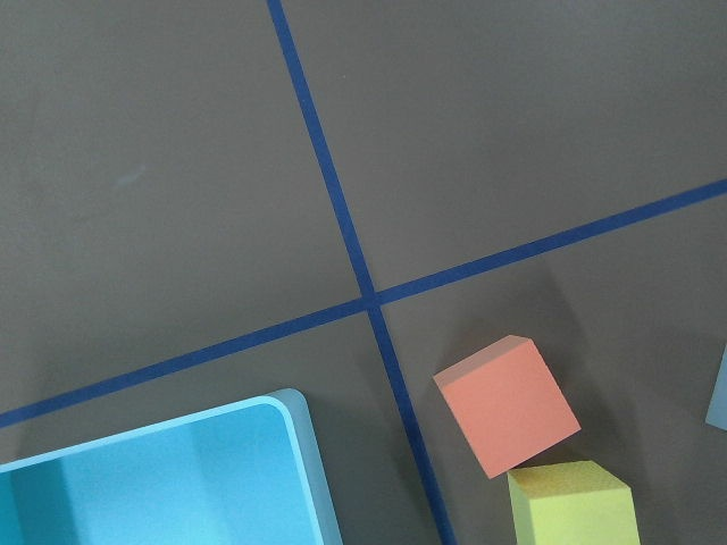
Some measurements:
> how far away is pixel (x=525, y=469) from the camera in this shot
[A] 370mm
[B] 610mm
[A] 370mm
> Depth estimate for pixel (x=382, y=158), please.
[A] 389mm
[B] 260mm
[A] 389mm
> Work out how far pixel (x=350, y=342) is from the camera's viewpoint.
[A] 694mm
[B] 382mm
[B] 382mm
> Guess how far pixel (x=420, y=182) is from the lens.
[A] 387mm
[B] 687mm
[A] 387mm
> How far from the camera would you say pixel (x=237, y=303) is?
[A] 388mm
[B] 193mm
[A] 388mm
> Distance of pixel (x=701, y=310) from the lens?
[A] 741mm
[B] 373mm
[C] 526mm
[B] 373mm
